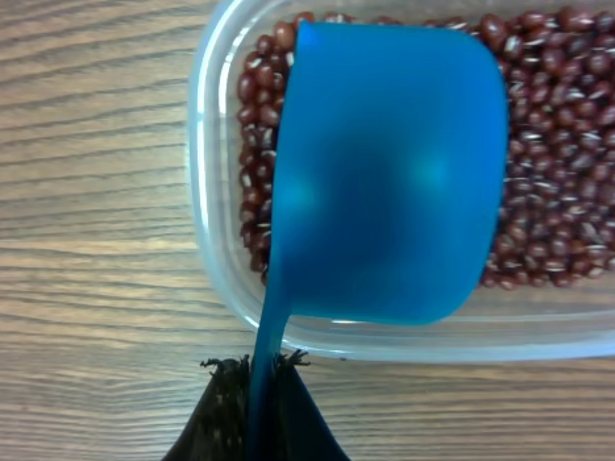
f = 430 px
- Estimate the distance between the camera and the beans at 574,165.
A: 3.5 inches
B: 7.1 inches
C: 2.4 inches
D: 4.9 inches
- B
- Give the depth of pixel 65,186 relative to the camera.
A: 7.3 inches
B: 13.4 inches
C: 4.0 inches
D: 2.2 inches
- A
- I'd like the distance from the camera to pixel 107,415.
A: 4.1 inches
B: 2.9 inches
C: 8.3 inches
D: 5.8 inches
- C
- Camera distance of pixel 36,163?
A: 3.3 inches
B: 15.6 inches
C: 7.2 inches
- C
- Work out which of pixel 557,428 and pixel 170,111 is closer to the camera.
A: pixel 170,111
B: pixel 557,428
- A
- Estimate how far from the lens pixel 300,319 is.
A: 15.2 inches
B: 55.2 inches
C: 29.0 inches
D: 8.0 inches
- D
